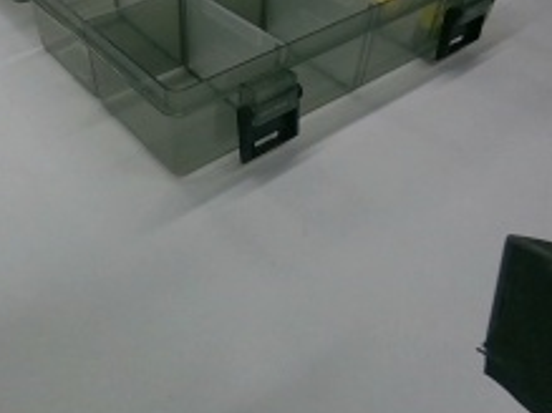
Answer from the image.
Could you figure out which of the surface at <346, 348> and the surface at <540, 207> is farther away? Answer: the surface at <540, 207>
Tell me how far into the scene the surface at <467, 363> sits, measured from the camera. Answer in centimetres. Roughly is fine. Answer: approx. 17 centimeters
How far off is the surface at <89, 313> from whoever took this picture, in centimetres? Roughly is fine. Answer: approx. 17 centimeters
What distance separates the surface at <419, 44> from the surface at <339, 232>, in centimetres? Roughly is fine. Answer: approx. 12 centimeters
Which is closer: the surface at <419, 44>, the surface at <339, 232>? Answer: the surface at <339, 232>
